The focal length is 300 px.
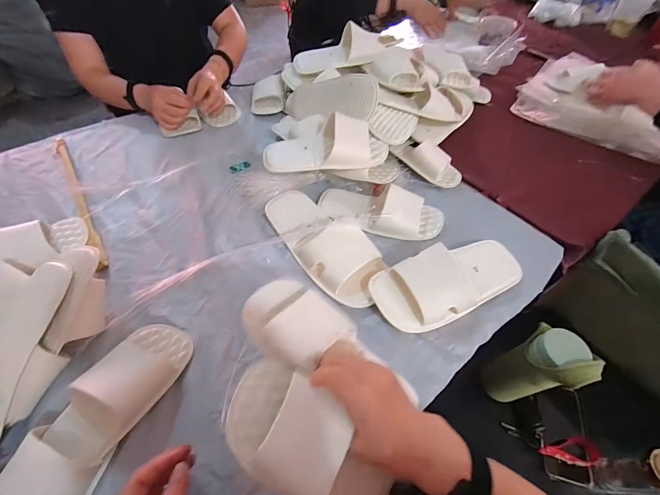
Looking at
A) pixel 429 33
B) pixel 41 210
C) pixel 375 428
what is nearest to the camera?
pixel 375 428

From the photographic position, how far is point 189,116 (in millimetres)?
740

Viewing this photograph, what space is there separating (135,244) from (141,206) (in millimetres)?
100

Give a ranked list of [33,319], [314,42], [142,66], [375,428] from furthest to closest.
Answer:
[314,42], [142,66], [33,319], [375,428]

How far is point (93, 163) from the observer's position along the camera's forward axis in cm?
66.7

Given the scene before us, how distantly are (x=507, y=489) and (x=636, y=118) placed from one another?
0.876 meters

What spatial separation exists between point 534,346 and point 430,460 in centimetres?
32.9

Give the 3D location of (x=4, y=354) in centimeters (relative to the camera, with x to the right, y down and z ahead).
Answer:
(-41.1, 13.5, 37.7)

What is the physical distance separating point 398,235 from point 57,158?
2.549 feet

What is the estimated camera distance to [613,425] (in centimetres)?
74.2

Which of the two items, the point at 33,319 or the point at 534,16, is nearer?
the point at 33,319

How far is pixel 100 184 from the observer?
0.626m

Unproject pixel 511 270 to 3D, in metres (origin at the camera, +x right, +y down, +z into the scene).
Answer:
(0.316, 0.040, 0.519)

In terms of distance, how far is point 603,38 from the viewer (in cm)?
124.4

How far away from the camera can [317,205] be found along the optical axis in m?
0.586

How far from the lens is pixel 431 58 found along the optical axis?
822 mm

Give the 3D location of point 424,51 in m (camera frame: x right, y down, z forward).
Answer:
(0.268, -0.557, 0.849)

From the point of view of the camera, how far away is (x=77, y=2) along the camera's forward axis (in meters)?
0.727

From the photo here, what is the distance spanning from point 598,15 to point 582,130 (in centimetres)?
94.5

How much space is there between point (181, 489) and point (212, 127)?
0.748m

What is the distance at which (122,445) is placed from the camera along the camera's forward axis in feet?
1.185

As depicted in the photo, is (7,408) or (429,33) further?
(429,33)

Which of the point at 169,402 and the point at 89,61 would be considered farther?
the point at 89,61
